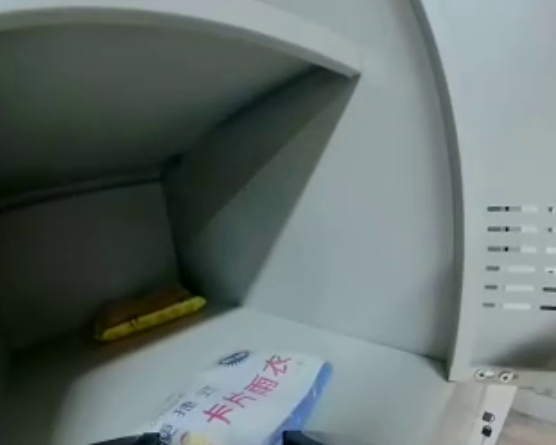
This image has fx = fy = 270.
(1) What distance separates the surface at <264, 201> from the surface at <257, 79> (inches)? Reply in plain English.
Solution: 4.3 inches or so.
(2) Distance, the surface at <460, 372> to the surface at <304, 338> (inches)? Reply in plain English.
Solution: Roughly 4.9 inches in a straight line.
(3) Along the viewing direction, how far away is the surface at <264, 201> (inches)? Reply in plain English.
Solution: Looks like 10.5 inches.
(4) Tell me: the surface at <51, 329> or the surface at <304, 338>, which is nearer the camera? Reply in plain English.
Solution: The surface at <304, 338>, I think.
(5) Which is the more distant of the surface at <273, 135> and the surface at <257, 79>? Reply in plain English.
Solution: The more distant is the surface at <273, 135>.
